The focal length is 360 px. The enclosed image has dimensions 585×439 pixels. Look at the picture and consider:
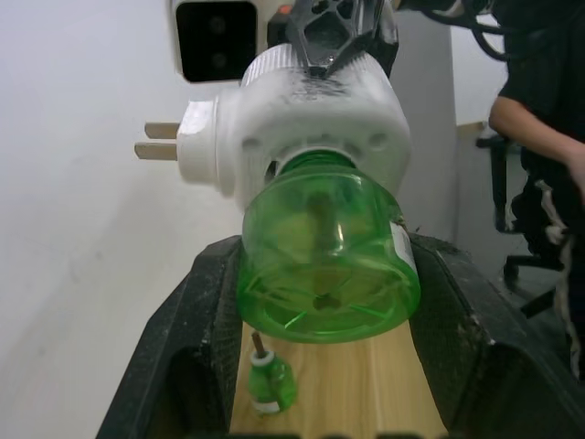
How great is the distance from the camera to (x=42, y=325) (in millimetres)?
238

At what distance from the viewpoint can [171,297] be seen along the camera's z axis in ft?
0.229

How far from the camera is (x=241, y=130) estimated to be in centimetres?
9.7

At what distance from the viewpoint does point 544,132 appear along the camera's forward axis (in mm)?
863

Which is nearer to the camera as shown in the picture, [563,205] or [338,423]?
[338,423]

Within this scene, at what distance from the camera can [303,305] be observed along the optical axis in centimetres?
7.9

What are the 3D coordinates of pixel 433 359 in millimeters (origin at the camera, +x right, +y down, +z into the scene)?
(31, 30, 74)

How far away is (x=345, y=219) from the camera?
75 mm

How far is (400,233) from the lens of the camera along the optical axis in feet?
0.261

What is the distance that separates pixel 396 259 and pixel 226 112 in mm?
63

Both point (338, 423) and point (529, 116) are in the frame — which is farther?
point (529, 116)

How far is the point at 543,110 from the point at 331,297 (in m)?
1.050

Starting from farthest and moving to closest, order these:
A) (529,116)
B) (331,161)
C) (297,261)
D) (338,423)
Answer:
(529,116), (338,423), (331,161), (297,261)

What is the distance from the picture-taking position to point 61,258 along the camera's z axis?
10.34 inches

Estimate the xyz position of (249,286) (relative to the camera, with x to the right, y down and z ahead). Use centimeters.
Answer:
(-0.8, 1.5, 7.4)

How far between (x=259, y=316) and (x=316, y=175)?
0.113 ft

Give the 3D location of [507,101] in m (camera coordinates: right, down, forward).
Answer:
(0.567, -0.290, 0.908)

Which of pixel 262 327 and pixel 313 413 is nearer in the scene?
pixel 262 327

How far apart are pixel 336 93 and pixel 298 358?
1.092 feet

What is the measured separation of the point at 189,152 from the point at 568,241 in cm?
108.6

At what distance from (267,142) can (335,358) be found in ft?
1.030

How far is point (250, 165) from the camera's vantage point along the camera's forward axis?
0.102 meters

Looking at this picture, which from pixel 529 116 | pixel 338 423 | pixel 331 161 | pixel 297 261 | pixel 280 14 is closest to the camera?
pixel 297 261
